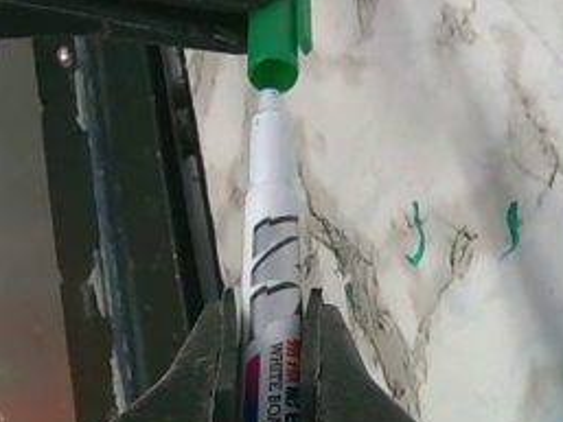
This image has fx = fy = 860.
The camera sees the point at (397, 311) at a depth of 0.254 meters.
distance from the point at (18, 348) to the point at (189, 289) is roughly 0.208 meters
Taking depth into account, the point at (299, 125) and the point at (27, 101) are 0.277 meters apart.
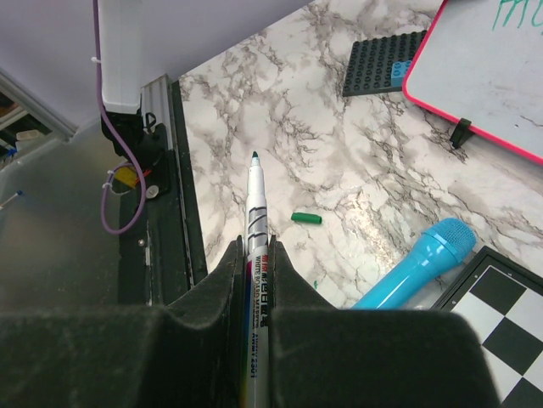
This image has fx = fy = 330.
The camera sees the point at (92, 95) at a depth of 0.828 meters.
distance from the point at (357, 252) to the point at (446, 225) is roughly 0.110 meters
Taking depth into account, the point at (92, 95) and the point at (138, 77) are 0.408 meters apart.
